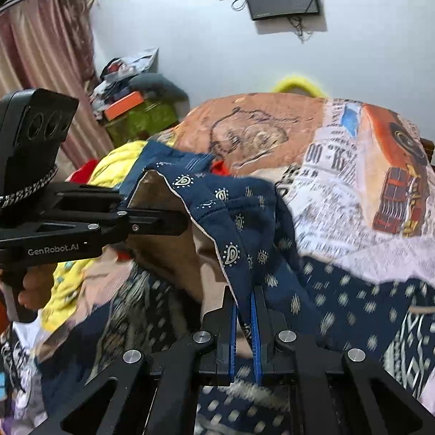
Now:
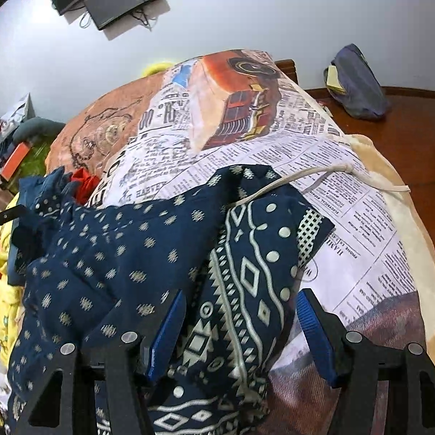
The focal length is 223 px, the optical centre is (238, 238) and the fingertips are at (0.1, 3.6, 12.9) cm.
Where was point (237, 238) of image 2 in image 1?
[410, 342]
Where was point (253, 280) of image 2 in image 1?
[413, 378]
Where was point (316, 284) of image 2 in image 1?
[431, 383]
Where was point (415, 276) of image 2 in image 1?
out of view
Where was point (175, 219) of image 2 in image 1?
[375, 308]
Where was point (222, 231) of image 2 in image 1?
[400, 328]
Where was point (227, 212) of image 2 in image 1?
[405, 316]
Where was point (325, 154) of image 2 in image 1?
out of view
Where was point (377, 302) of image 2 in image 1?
out of view
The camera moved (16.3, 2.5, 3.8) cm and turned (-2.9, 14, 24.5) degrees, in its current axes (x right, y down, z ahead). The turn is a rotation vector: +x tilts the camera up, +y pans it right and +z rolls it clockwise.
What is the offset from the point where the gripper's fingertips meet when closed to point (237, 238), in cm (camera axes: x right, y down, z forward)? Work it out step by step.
Same point in image 1: (410, 342)
Lens distortion: too large to triangulate
Depth by eye ≈ 17.0 cm
Right of the camera = (x - centre x) * depth / focal length = (237 - 238) * 17.0 / 223 = -0.1 cm
Down from the camera = (y - centre y) * depth / focal length = (238 - 238) * 17.0 / 223 = 0.0 cm
From the fingertips = (right, down, depth) - fingertips = (-0.1, 0.0, 17.0) - (0.1, 3.6, 12.9) = (-0.2, -3.6, 4.1) cm
Would closing now pinch that exact spot? no
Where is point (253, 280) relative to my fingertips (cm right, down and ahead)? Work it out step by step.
Same point in image 1: (413, 378)
Lens distortion: too large to triangulate
Depth by eye ≈ 14.2 cm
Right of the camera = (x - centre x) * depth / focal length = (253 - 238) * 14.2 / 223 = 1.0 cm
Down from the camera = (y - centre y) * depth / focal length = (280 - 238) * 14.2 / 223 = 2.7 cm
From the fingertips = (right, down, depth) - fingertips = (1.0, 2.7, 14.2) - (0.1, 3.6, 12.9) = (0.9, -0.9, 1.3) cm
Would closing now pinch that exact spot? maybe
